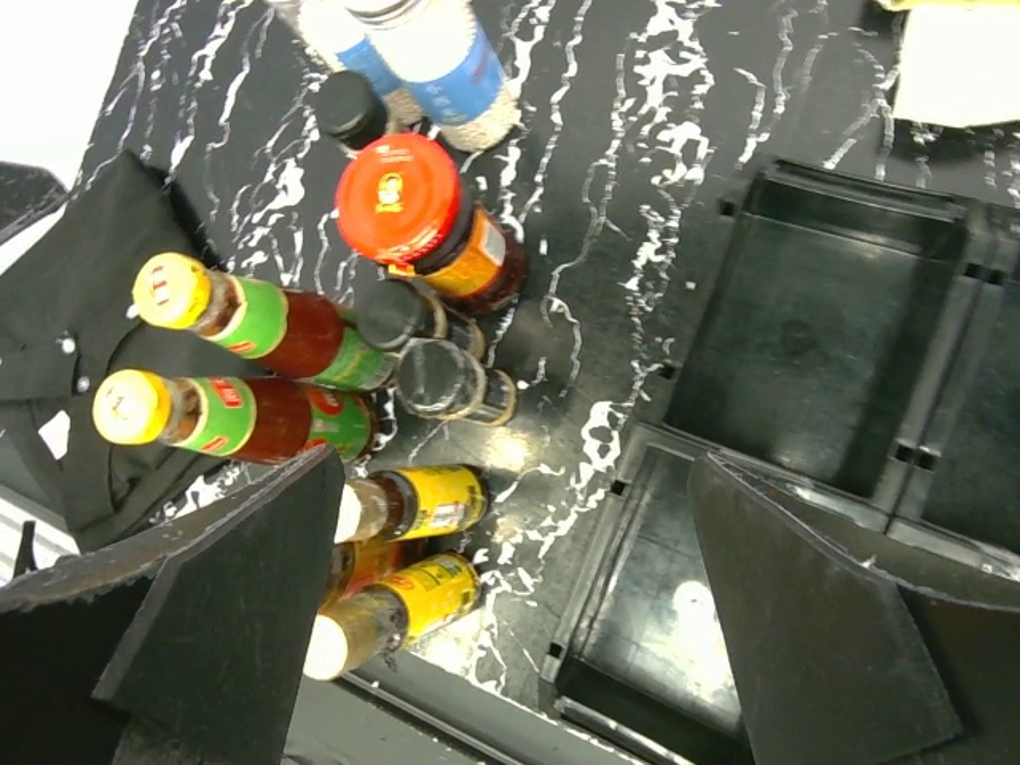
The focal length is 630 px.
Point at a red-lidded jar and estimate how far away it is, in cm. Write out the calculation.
Pixel: (411, 219)
Edges: (390, 272), (469, 193)
Apparent size = sqrt((469 - 390)^2 + (272 - 193)^2) = 112 px
Actual size ≈ 5.7 cm
Distance = focal length * actual size / apparent size = 630 * 5.7 / 112 = 32.1 cm
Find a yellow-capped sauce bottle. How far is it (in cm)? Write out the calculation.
Pixel: (289, 330)
Edges: (254, 358), (276, 285)
Apparent size = sqrt((276 - 254)^2 + (358 - 285)^2) = 76 px
Actual size ≈ 4.0 cm
Distance = focal length * actual size / apparent size = 630 * 4.0 / 76 = 33.2 cm
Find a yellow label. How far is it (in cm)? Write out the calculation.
Pixel: (437, 590)
Edges: (420, 562), (449, 621)
Apparent size = sqrt((449 - 420)^2 + (621 - 562)^2) = 66 px
Actual size ≈ 3.7 cm
Distance = focal length * actual size / apparent size = 630 * 3.7 / 66 = 35.3 cm
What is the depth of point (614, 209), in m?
0.415
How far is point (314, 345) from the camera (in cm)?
35.0
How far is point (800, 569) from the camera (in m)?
0.089
